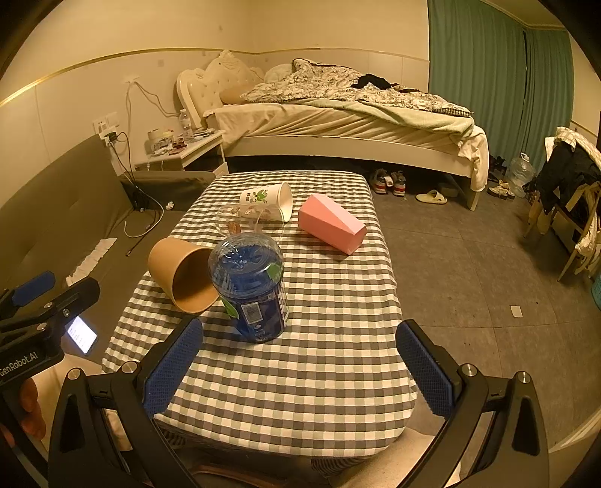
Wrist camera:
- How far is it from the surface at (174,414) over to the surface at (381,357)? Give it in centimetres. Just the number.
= 23.9
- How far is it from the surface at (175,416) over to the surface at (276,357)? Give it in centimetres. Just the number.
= 13.9
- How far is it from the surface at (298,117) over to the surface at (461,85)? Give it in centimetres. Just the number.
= 242.3
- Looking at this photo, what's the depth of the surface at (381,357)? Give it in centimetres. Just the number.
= 22.8
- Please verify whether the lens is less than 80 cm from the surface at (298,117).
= nope
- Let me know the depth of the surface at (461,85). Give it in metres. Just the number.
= 1.773
